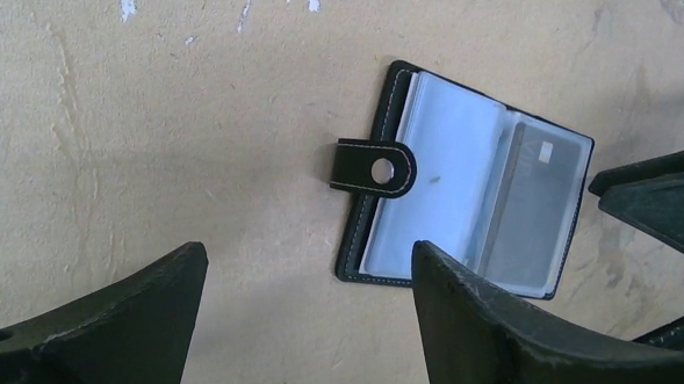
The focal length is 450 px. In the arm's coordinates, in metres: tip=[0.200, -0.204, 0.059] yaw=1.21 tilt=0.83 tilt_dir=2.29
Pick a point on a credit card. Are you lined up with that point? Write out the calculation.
Credit card: at (530, 201)
Spot straight below the gripper: (260, 223)
Offset right in the picture ≈ 0.148 m
Offset up in the picture ≈ -0.001 m
Picture right, in the arm's axes = (cos(yaw), sin(yaw)) = (cos(1.21), sin(1.21)) = (0.353, 0.936)
Picture up, in the arm's axes = (-sin(yaw), cos(yaw)) = (-0.936, 0.353)
Move = offset right * picture right + offset up * picture up = 0.148 * (0.353, 0.936) + (-0.001) * (-0.936, 0.353) = (0.053, 0.138) m
Goal = tip + move = (0.200, -0.204) + (0.053, 0.138) = (0.253, -0.066) m
Length of the move = sqrt(0.053^2 + 0.138^2) = 0.148 m
Lined up (within 0.02 m)? 0.148 >= 0.02, so no
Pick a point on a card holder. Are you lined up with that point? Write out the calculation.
Card holder: at (466, 190)
Spot straight below the gripper: (260, 223)
Offset right in the picture ≈ 0.102 m
Offset up in the picture ≈ 0.008 m
Picture right, in the arm's axes = (cos(yaw), sin(yaw)) = (cos(1.21), sin(1.21)) = (0.353, 0.936)
Picture up, in the arm's axes = (-sin(yaw), cos(yaw)) = (-0.936, 0.353)
Move = offset right * picture right + offset up * picture up = 0.102 * (0.353, 0.936) + 0.008 * (-0.936, 0.353) = (0.029, 0.098) m
Goal = tip + move = (0.200, -0.204) + (0.029, 0.098) = (0.229, -0.106) m
Length of the move = sqrt(0.029^2 + 0.098^2) = 0.102 m
Lined up (within 0.02 m)? 0.102 >= 0.02, so no
